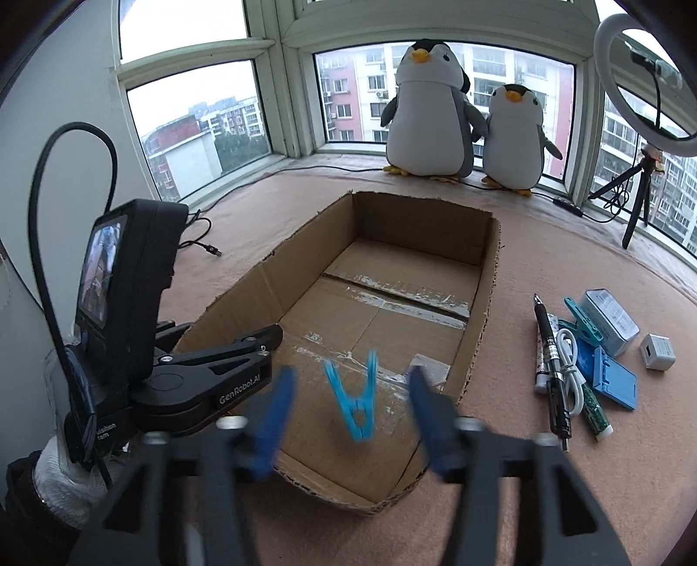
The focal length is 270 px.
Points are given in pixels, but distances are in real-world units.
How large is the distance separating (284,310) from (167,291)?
196mm

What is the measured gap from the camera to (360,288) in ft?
0.855

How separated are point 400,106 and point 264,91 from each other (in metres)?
0.394

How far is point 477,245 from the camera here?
25.0cm

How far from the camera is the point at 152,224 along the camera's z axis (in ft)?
0.265

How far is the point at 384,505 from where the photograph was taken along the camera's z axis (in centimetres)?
8.5

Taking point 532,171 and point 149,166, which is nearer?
point 532,171

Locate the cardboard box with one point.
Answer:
(483, 303)

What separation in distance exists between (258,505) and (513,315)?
26.0cm

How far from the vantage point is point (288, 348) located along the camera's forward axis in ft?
0.719

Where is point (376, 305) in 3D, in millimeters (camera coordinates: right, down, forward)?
(24, 4, 242)

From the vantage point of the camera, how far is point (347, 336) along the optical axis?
222 mm

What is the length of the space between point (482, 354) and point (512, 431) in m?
0.069

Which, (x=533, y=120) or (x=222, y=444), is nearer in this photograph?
(x=222, y=444)

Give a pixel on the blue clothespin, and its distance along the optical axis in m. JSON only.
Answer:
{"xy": [356, 400], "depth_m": 0.177}

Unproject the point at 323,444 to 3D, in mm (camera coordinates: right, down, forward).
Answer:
(-18, 94, 159)

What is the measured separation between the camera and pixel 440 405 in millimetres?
87

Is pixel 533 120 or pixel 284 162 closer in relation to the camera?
pixel 533 120

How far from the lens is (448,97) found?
34.7 centimetres
